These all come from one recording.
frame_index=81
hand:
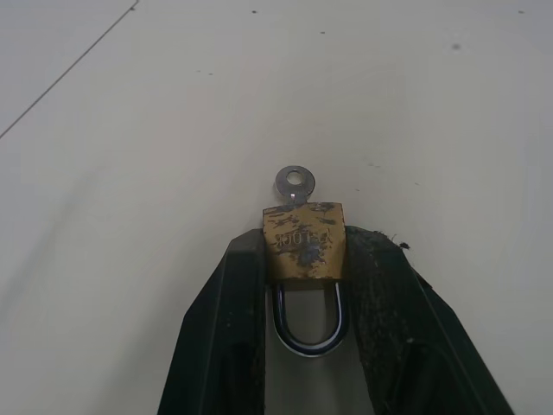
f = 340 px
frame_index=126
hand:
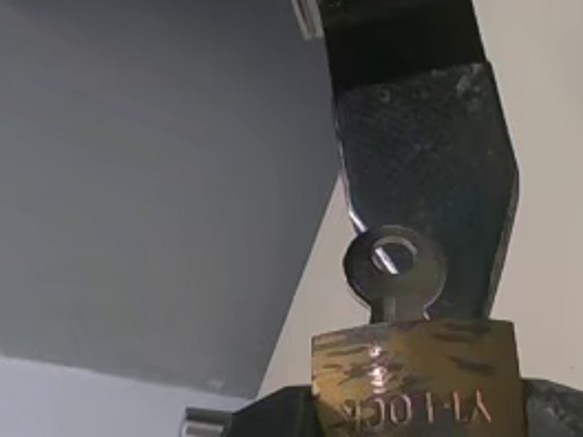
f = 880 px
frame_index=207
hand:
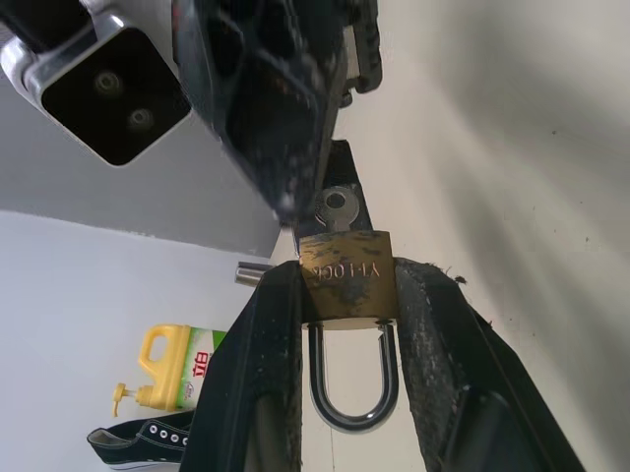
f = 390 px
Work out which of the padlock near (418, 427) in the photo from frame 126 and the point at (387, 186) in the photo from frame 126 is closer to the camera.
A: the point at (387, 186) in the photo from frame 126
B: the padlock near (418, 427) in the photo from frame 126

B: the padlock near (418, 427) in the photo from frame 126

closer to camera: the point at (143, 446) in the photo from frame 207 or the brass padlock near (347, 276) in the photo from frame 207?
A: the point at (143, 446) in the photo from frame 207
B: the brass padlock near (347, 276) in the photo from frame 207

B: the brass padlock near (347, 276) in the photo from frame 207

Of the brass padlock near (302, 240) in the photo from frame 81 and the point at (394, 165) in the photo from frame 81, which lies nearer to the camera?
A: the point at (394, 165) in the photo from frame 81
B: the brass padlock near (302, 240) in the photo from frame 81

B: the brass padlock near (302, 240) in the photo from frame 81

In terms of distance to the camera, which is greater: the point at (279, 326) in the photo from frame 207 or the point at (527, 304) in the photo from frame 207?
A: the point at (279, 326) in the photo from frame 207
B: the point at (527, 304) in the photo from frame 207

B: the point at (527, 304) in the photo from frame 207

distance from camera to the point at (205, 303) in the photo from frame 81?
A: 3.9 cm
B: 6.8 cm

B: 6.8 cm

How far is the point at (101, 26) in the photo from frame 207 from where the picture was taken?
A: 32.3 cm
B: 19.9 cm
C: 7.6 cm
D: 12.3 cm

D: 12.3 cm

